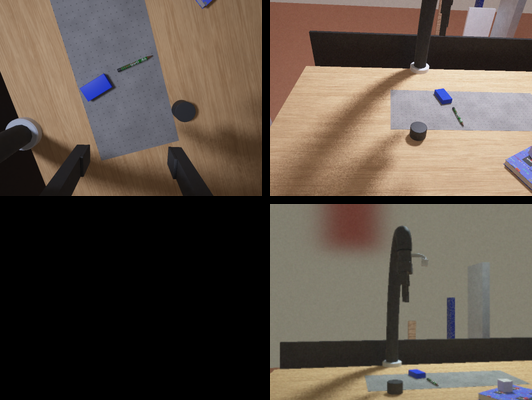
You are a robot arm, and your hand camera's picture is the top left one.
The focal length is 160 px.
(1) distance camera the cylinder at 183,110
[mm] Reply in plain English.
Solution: The cylinder at 183,110 is at a depth of 404 millimetres.
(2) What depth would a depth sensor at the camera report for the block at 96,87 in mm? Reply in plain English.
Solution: The estimated depth of the block at 96,87 from the camera is 411 millimetres.
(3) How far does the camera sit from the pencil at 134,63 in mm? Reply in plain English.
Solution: The depth of the pencil at 134,63 is 414 millimetres.
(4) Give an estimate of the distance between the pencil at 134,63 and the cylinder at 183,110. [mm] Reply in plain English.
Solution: The real-world distance between the pencil at 134,63 and the cylinder at 183,110 is approximately 175 millimetres.
